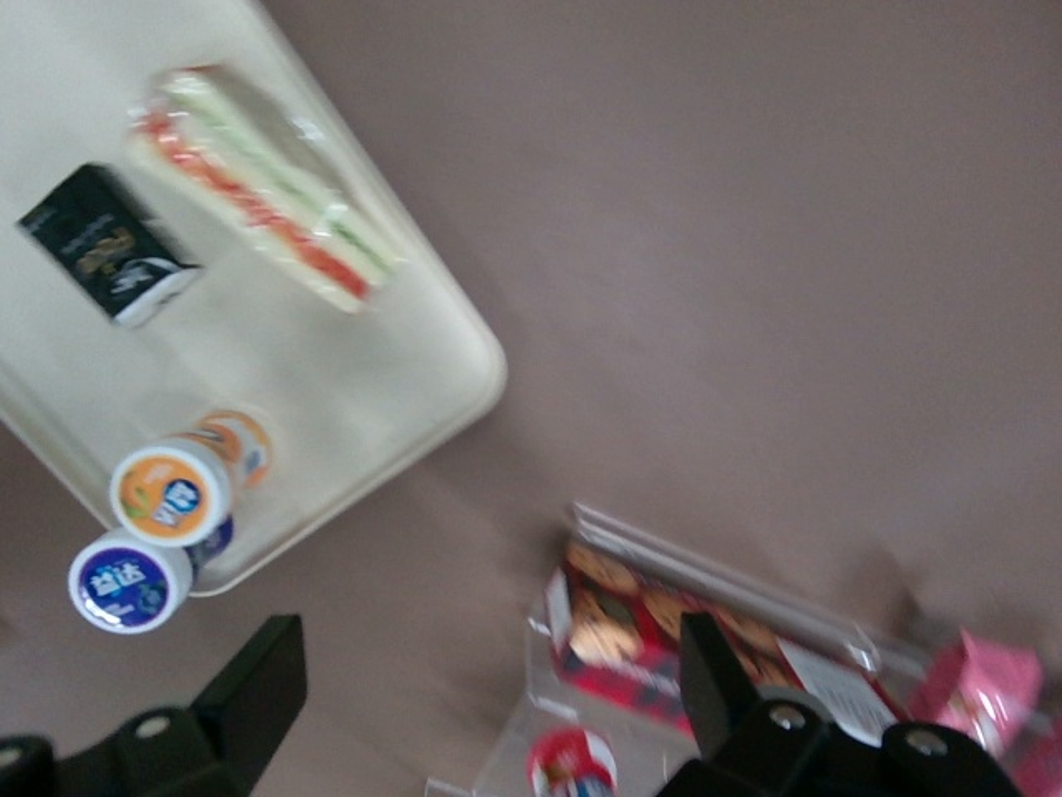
- Would the NumPy slice img[:, :img.shape[1] // 2] include the small black packet at (90, 223)?
- Yes
- Is it true that the small black packet at (90, 223) is anywhere but the right half of the image?
- Yes
- If a marble started at the tray at (355, 394) and rolled straight toward the left edge of the photo, would it cross the photo's centre line?
- No
